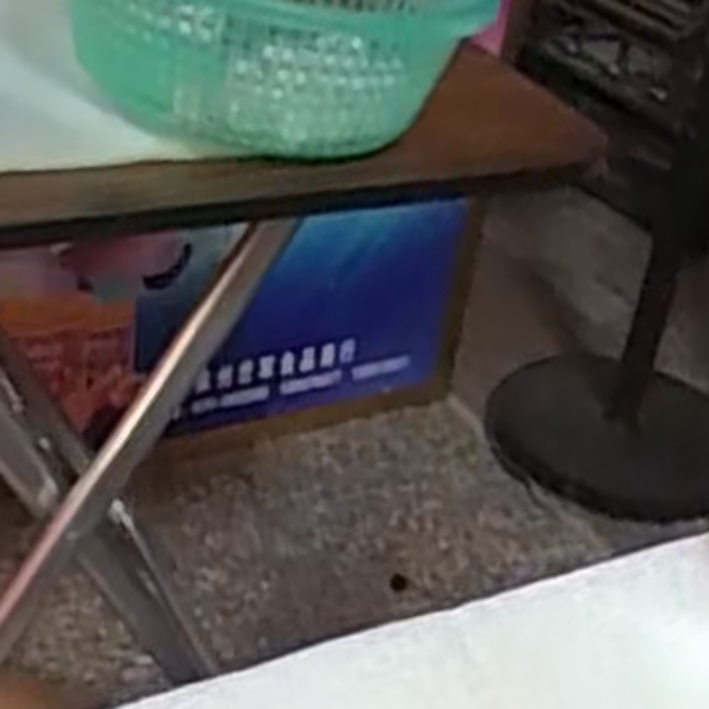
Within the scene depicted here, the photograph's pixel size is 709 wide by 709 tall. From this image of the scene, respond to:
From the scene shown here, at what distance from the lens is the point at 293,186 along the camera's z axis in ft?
2.442

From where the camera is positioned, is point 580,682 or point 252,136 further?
point 252,136

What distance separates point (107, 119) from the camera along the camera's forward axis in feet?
2.443

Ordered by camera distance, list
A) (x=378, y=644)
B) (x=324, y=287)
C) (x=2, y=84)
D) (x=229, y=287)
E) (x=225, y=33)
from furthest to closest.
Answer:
(x=324, y=287)
(x=229, y=287)
(x=2, y=84)
(x=225, y=33)
(x=378, y=644)

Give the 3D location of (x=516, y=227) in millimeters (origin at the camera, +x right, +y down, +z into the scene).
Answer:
(211, -167, 1891)

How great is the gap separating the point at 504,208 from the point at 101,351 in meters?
0.606

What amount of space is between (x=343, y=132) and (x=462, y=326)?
123.7 centimetres

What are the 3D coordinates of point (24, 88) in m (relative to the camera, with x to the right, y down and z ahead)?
(-0.179, -0.144, 0.761)

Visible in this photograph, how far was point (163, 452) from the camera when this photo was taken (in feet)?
5.412

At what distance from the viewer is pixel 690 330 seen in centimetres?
197.8

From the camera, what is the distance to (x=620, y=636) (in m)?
0.397

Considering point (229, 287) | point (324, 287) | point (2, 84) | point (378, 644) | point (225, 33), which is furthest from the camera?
point (324, 287)

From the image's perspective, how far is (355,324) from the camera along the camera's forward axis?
5.504ft

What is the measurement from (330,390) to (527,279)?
0.358m

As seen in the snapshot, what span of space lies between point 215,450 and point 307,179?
0.976 metres

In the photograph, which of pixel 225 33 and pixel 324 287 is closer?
pixel 225 33

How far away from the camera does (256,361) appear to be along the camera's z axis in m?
1.658

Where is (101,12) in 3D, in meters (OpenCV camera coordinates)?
(-0.128, -0.173, 0.713)

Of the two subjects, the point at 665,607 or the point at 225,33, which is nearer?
the point at 665,607

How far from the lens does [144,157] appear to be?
2.424 ft

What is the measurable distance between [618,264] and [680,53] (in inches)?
20.50

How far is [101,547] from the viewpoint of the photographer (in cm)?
144.3

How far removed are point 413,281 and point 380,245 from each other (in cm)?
8.6
